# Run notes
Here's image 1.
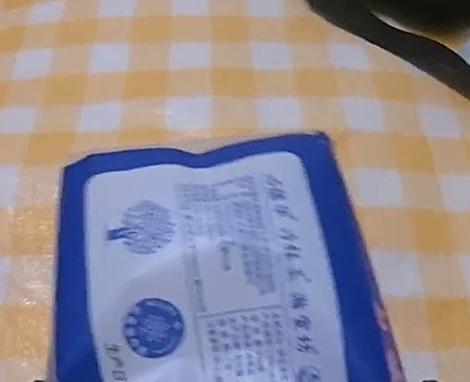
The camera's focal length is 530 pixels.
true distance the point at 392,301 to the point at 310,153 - 7 centimetres
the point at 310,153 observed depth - 16 centimetres
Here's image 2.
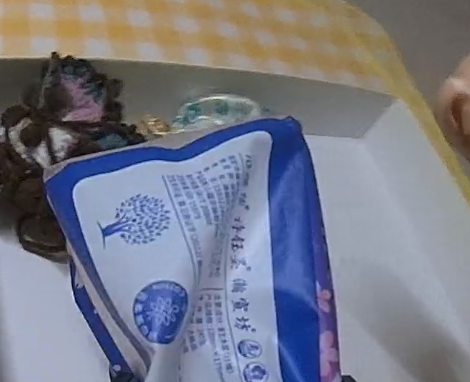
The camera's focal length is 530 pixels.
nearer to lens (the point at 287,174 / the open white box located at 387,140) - The point at 287,174
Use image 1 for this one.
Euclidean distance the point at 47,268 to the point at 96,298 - 7 centimetres
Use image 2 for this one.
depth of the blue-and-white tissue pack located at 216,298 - 13 centimetres
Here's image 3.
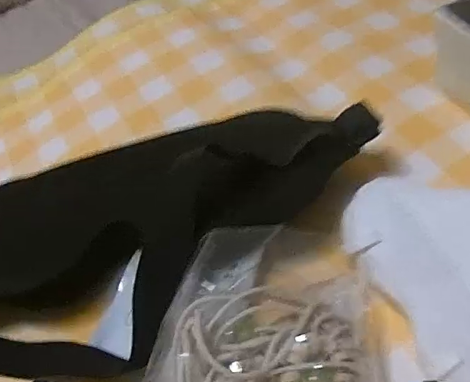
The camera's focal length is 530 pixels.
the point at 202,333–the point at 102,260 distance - 8 centimetres
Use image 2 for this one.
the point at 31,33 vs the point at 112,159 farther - The point at 31,33
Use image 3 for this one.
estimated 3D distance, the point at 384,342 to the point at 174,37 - 27 centimetres
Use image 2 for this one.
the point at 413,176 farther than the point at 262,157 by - 24 centimetres
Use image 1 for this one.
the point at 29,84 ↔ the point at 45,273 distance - 10 centimetres
